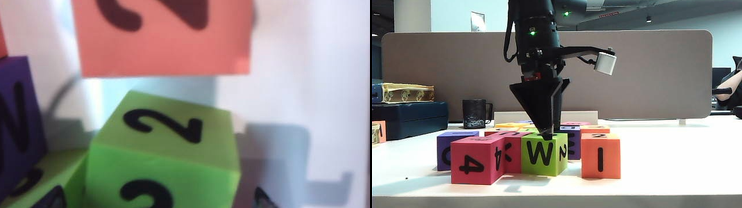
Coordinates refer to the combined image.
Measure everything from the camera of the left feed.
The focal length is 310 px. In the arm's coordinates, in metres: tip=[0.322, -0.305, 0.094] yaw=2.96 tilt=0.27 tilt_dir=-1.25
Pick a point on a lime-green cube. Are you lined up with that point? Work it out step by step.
Lime-green cube: at (161, 172)
Spot straight below the gripper: (163, 182)
Gap right in the image: about 0.000 m
Gap up in the image: about 0.004 m
Image right, in the arm's axes = (cos(yaw), sin(yaw)) = (cos(2.96), sin(2.96)) = (-0.984, 0.181)
Image up, in the arm's axes = (-sin(yaw), cos(yaw)) = (-0.181, -0.984)
Move = gap right * image right + gap up * image up = 0.000 * (-0.984, 0.181) + 0.004 * (-0.181, -0.984) = (-0.001, -0.004) m
New position = tip + move = (0.322, -0.305) + (-0.001, -0.004) = (0.321, -0.309) m
Length of the move = sqrt((-0.001)^2 + (-0.004)^2) = 0.004 m
Lined up (within 0.02 m)? 0.004 < 0.02, so yes
